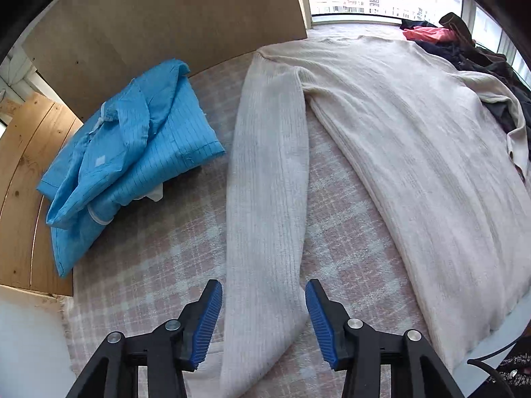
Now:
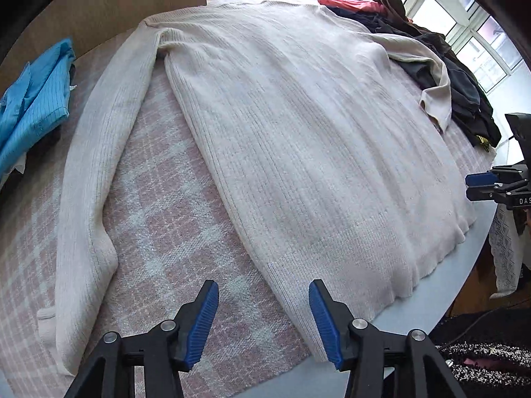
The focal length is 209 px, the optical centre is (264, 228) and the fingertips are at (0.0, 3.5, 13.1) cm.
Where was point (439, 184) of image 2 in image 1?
[523, 236]
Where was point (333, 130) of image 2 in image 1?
[465, 199]
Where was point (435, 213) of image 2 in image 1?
[520, 262]
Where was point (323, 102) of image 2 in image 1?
[455, 169]
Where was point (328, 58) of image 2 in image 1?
[444, 114]
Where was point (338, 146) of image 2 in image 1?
[469, 214]
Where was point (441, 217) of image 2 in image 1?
[522, 265]
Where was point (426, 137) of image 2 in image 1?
[515, 189]
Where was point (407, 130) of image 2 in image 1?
[505, 187]
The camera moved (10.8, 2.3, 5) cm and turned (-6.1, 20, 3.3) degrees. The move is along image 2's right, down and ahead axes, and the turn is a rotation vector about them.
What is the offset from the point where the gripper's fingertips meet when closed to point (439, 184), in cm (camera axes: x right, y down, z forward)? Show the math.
Match in image 1: (523, 236)
Lens distortion: too large to triangulate
Estimated depth ≈ 15.0 cm
Right of the camera ≈ 17.4 cm
Down from the camera ≈ -4.4 cm
Offset = (right, down, depth) - fingertips = (17.4, -4.4, 15.0) - (0.0, 3.5, 13.1) = (17.4, -7.9, 1.9) cm
Between the fingers? no
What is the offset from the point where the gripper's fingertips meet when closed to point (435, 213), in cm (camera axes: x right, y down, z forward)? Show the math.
Match in image 1: (520, 262)
Lens distortion: too large to triangulate
Estimated depth ≈ 14.1 cm
Right of the camera ≈ 15.4 cm
Down from the camera ≈ -1.4 cm
Offset = (right, down, depth) - fingertips = (15.4, -1.4, 14.1) - (0.0, 3.5, 13.1) = (15.4, -4.9, 1.0) cm
Between the fingers? no
